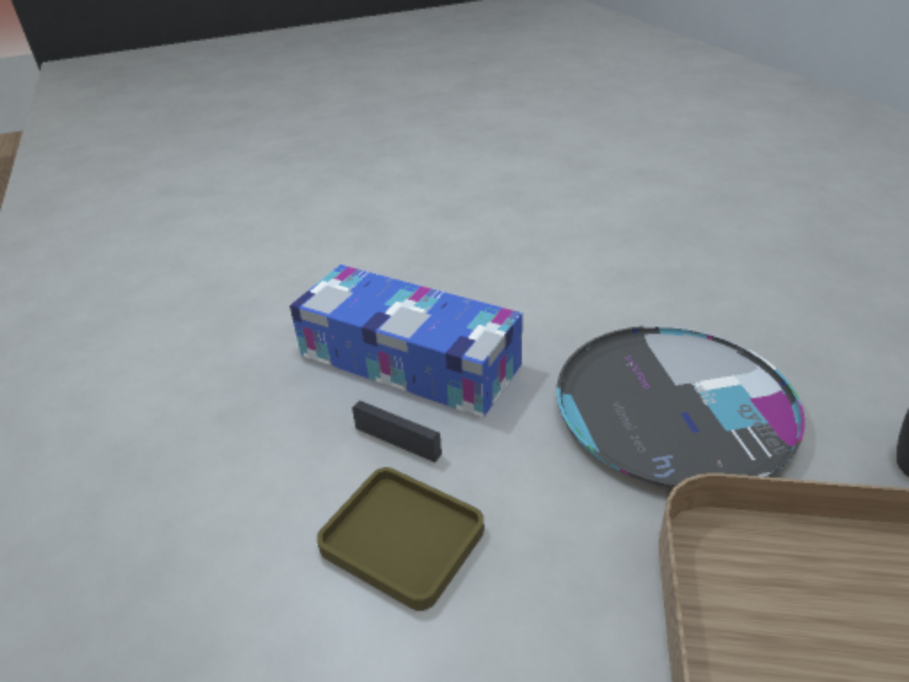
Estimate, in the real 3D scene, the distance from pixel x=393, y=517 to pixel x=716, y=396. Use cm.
26 centimetres
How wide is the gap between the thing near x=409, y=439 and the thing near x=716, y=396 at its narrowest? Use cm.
9 centimetres
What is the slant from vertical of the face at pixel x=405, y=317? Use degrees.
90 degrees
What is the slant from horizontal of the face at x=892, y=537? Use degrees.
0 degrees
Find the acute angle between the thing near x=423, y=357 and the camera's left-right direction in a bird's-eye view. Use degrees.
29 degrees
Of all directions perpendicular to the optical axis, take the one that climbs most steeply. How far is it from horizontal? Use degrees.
52 degrees
